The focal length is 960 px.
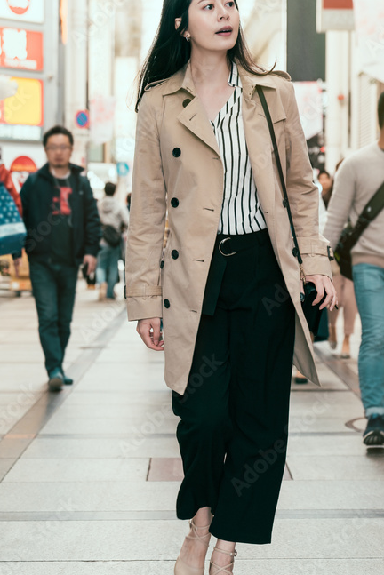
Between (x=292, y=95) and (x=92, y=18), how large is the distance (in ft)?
90.0

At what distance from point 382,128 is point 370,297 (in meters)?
0.92

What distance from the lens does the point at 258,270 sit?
2660mm

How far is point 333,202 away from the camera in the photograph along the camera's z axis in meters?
5.10

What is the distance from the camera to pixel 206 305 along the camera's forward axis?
265 cm

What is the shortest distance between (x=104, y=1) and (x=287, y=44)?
12554mm

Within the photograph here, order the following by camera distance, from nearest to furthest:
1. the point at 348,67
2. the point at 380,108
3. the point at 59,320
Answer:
the point at 380,108
the point at 59,320
the point at 348,67

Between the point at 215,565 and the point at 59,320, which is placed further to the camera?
the point at 59,320

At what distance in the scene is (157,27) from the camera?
2.87 m

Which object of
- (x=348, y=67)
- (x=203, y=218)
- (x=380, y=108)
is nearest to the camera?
(x=203, y=218)

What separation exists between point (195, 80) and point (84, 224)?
4282 mm

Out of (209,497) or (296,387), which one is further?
(296,387)

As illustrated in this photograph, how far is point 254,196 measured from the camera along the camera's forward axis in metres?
2.69

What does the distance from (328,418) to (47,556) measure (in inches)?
112

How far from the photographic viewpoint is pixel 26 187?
23.0ft

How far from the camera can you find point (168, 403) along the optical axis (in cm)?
640

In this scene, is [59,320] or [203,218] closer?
[203,218]

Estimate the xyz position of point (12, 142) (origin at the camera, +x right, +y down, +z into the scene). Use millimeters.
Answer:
(-4220, -3414, 22678)

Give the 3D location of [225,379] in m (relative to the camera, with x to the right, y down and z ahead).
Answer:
(0.09, 0.26, 2.71)

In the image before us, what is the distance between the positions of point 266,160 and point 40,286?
14.4ft

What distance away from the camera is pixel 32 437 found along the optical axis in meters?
5.23

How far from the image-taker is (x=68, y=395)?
6620 millimetres

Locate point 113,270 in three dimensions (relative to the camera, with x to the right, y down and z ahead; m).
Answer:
(-1.28, -0.27, 15.58)
